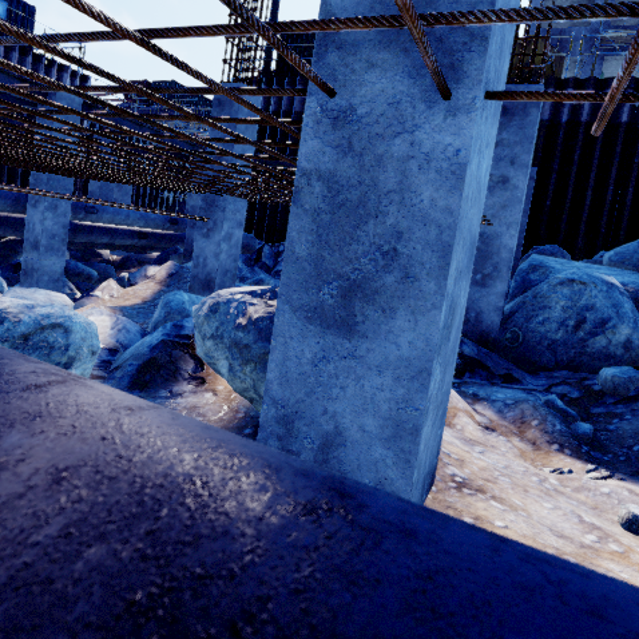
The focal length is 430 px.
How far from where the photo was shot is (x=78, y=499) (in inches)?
18.6

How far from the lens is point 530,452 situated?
3705mm

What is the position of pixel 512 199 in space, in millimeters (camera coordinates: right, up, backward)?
(2700, 1677, -5608)

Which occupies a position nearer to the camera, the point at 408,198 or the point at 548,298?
the point at 408,198

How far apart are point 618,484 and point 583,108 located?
39.9 ft

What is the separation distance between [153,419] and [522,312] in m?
6.12

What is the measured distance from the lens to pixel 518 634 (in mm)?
354

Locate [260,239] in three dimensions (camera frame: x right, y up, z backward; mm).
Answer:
(-2086, 2942, -15440)

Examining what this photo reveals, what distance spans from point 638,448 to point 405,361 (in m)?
3.59

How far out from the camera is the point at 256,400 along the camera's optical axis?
2386 mm

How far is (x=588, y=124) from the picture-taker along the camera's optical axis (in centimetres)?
1110

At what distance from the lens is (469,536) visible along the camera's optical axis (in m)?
0.48

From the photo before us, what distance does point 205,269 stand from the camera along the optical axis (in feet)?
26.7

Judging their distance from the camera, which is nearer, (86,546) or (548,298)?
(86,546)

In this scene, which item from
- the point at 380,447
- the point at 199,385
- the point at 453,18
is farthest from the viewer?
the point at 199,385

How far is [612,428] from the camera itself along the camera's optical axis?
4.03m

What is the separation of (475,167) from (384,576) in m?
1.33

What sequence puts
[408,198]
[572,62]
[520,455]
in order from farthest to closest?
[572,62] > [520,455] > [408,198]

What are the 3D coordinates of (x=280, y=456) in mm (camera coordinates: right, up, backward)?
(-50, -183, -614)

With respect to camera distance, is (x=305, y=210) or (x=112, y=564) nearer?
(x=112, y=564)

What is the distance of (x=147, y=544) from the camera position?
0.43 m

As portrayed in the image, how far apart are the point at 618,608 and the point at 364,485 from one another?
28cm

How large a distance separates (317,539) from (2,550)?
0.92 ft
